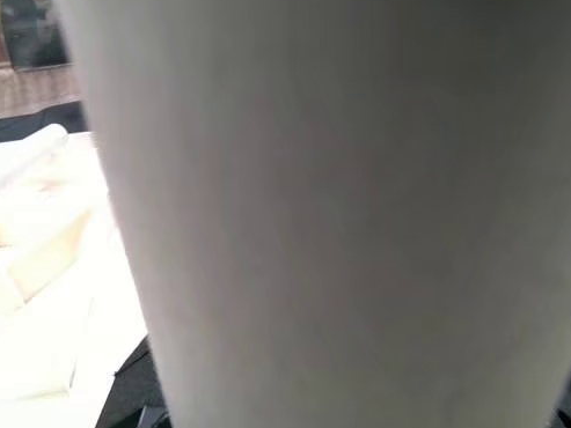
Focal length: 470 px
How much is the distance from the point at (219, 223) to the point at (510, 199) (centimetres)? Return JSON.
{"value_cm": 2.8}

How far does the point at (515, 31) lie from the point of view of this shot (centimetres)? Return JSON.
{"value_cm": 3.9}

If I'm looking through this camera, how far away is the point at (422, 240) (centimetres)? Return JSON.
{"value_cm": 4.6}

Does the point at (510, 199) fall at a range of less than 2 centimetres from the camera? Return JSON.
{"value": false}

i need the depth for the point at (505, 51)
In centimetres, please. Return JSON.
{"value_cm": 3.9}

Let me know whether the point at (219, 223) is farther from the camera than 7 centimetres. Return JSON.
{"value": false}

